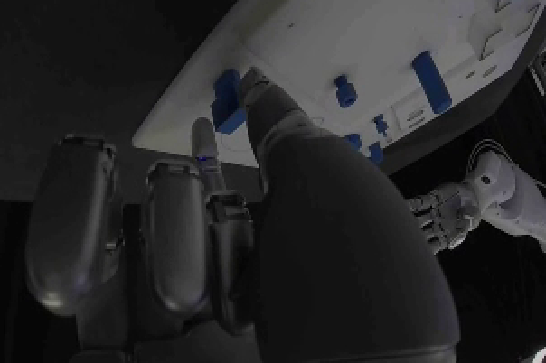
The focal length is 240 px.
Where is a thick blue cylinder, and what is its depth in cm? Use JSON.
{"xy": [425, 67], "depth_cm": 15.2}
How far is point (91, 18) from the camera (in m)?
0.09
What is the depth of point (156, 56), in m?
0.13
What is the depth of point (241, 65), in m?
0.14
